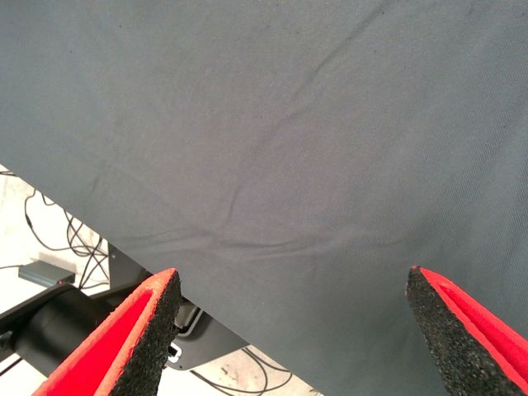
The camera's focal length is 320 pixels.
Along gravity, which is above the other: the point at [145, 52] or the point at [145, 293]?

The point at [145, 293] is higher.

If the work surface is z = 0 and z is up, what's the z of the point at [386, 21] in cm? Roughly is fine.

Its height is 0 cm.

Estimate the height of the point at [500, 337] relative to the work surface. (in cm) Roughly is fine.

Its height is 16 cm.

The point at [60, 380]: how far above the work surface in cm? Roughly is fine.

Its height is 19 cm.

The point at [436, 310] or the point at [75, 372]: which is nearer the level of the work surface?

The point at [436, 310] is lower.

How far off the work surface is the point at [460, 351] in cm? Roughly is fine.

Its height is 16 cm.

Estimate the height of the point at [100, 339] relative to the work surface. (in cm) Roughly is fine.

Its height is 18 cm.

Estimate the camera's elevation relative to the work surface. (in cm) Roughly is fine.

It's 23 cm up.

